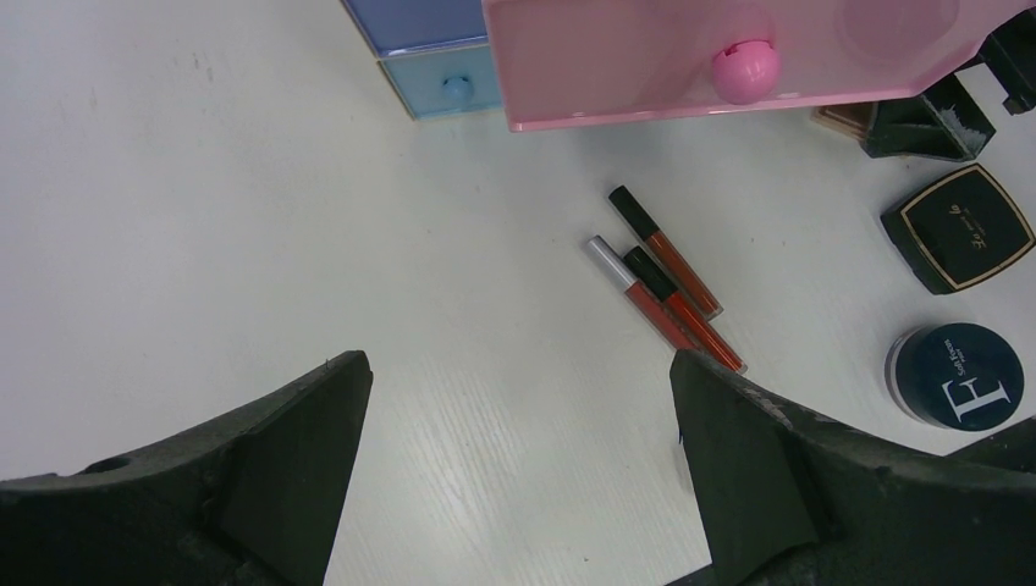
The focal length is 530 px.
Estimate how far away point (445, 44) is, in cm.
28.0
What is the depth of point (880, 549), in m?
0.06
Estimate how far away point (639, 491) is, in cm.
33.3
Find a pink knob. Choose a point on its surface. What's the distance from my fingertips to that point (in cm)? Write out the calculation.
Where the fingertips would meet: at (519, 360), depth ≈ 14.9 cm
Pink knob: at (745, 66), depth ≈ 14.8 cm
Ahead = object depth - fingertip depth = 14.8 - 14.9 = -0.1 cm
Right of the fingertips ≈ 6.4 cm
Down from the fingertips ≈ -8.3 cm
Straight-line distance = √(ahead² + right² + down²) = √((-0.1)² + 6.4² + (-8.3)²) = 10.5 cm
